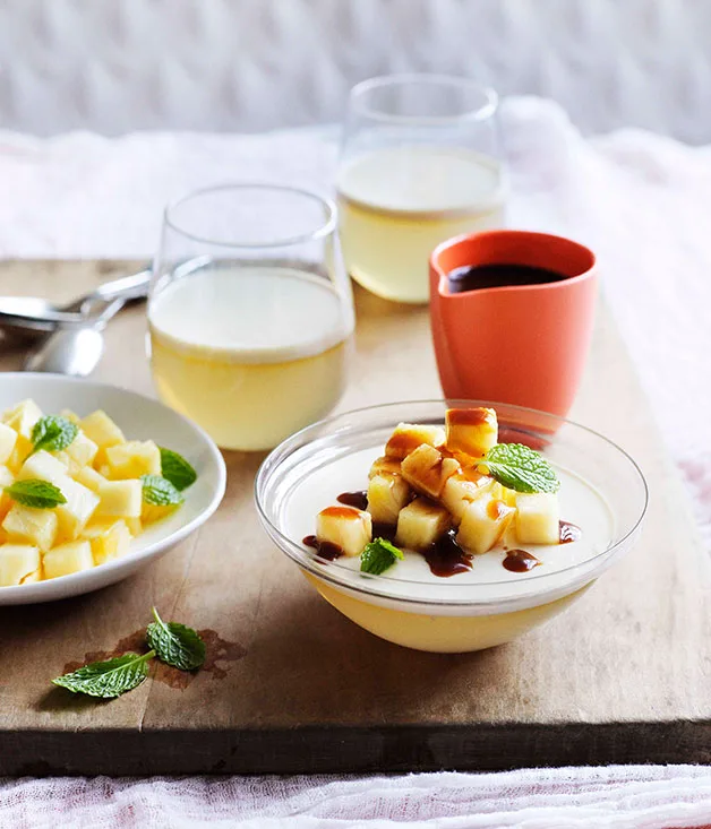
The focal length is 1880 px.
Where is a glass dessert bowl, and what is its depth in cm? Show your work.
Location: (465, 573)
Opposite edges: (262, 519), (635, 536)
Size in pixels = √((635 − 262)² + (536 − 519)²) = 373 px
Physical size ≈ 13.1 cm
Depth = focal length × physical size ÷ size in pixels = 1880 × 13.1 ÷ 373 = 66.0 cm
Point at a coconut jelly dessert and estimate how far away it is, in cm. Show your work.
Location: (448, 533)
Opposite edges: (288, 526), (611, 537)
Size in pixels = √((611 − 288)² + (537 − 526)²) = 323 px
Physical size ≈ 11.3 cm
Depth = focal length × physical size ÷ size in pixels = 1880 × 11.3 ÷ 323 = 65.8 cm
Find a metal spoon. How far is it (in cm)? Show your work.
Location: (74, 346)
Opposite edges: (25, 370), (126, 302)
Size in pixels = √((126 − 25)² + (370 − 302)²) = 122 px
Physical size ≈ 5.7 cm
Depth = focal length × physical size ÷ size in pixels = 1880 × 5.7 ÷ 122 = 87.8 cm
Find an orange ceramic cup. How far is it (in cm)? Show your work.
Location: (514, 320)
Opposite edges: (512, 232), (519, 404)
Size in pixels = √((519 − 512)² + (404 − 232)²) = 172 px
Physical size ≈ 7.2 cm
Depth = focal length × physical size ÷ size in pixels = 1880 × 7.2 ÷ 172 = 78.7 cm
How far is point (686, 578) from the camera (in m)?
0.72
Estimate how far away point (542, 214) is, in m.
1.14
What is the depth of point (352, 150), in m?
0.96
